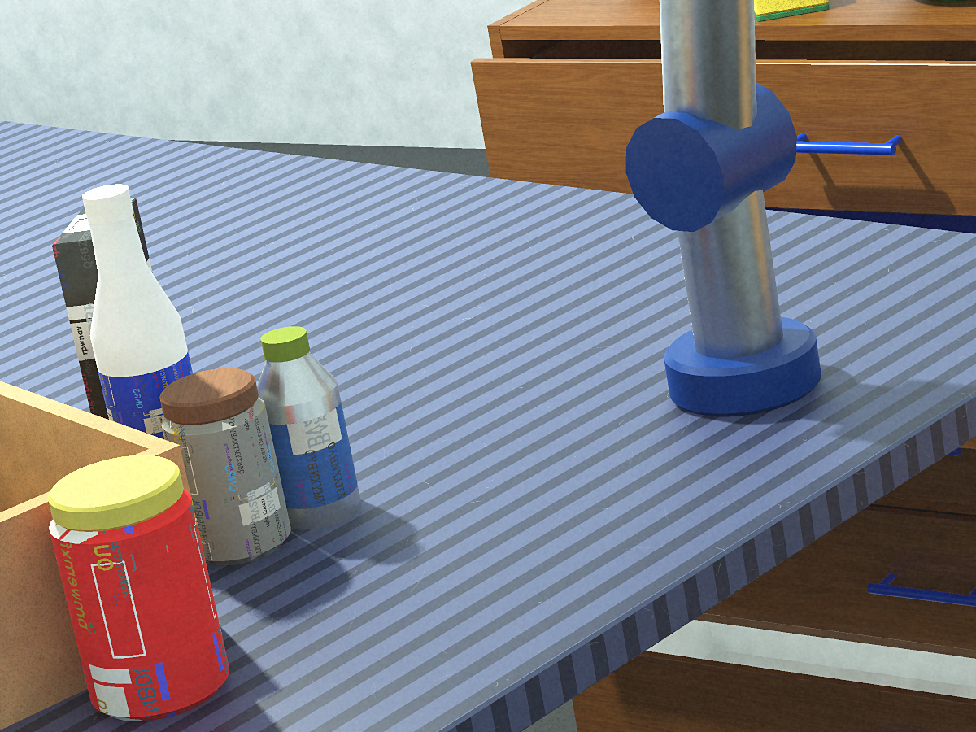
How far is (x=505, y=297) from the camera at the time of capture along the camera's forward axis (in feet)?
7.303

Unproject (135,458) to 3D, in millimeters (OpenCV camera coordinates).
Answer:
(-203, 53, 1647)

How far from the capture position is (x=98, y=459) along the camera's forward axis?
176.1 centimetres

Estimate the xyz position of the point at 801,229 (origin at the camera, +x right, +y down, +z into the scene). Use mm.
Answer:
(248, -108, 2259)

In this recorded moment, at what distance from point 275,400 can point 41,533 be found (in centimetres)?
23.0

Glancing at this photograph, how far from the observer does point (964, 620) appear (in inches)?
115.61

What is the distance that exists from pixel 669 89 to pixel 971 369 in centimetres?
28.1

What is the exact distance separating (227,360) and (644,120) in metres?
0.785

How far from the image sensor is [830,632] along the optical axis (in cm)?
305.6

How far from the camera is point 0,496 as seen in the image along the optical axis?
1895mm

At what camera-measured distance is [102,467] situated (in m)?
1.643

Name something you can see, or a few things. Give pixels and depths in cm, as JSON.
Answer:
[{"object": "bottle", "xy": [307, 432], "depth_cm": 183.3}]

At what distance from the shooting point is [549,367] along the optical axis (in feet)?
6.771

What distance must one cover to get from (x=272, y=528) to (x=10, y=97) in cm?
471.6

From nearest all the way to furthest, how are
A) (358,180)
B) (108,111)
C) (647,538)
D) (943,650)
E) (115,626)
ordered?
(115,626) → (647,538) → (358,180) → (943,650) → (108,111)

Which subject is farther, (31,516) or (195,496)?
(195,496)

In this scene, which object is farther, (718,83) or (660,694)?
(660,694)

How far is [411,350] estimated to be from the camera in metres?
2.148
